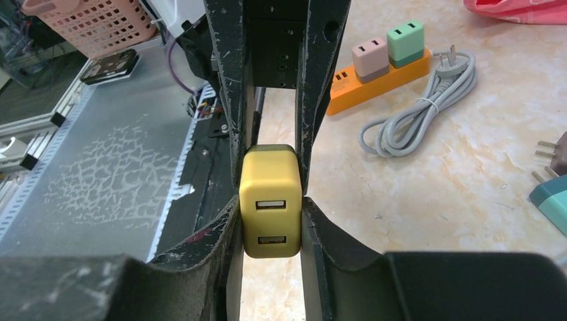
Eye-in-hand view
<question>The teal plug at <548, 195> is how far from the yellow plug at <270, 183>? A rough figure will do.</question>
<answer>The straight-line distance between the yellow plug at <270, 183> and the teal plug at <548, 195> is 11in.</answer>
<question>What's the distance to the yellow plug at <270, 183> from the camera position? A rough figure will do.</question>
<answer>From the viewpoint of this photo, the yellow plug at <270, 183> is 5in away.</answer>
<question>Tell me how long the yellow plug at <270, 183> is, end to end. A rough figure will do.</question>
<answer>The length of the yellow plug at <270, 183> is about 2in.</answer>
<question>Judging by the image, how wide do you think the yellow plug at <270, 183> is? A rough figure will do.</question>
<answer>The span of the yellow plug at <270, 183> from edge to edge is 1in.</answer>
